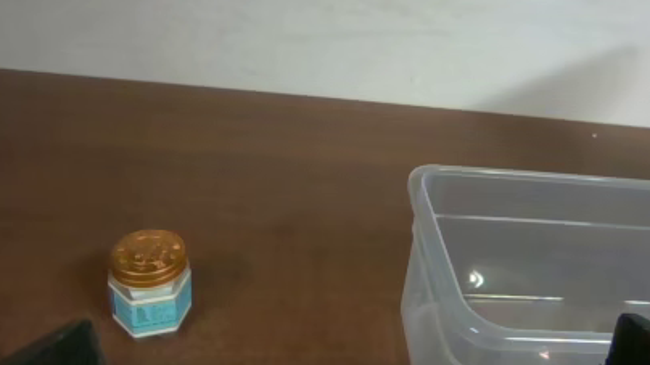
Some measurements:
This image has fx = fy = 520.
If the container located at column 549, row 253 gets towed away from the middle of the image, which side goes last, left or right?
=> left
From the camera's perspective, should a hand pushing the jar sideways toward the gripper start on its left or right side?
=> left
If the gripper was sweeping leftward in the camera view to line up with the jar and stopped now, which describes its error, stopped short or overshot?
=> stopped short
